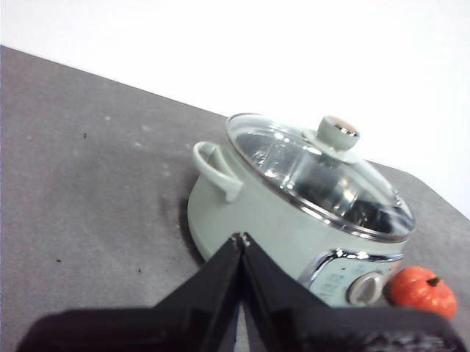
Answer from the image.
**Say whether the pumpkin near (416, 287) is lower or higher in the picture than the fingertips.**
Lower

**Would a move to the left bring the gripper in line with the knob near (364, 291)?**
No

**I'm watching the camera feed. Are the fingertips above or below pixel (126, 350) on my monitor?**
Above

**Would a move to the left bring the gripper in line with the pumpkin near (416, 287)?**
No

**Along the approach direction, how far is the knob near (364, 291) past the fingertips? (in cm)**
14.8 cm

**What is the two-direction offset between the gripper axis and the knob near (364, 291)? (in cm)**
Right by 11.9 cm and down by 14.5 cm

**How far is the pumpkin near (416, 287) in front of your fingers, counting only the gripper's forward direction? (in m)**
0.254 m

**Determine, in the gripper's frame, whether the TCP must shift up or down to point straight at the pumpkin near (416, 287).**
Down

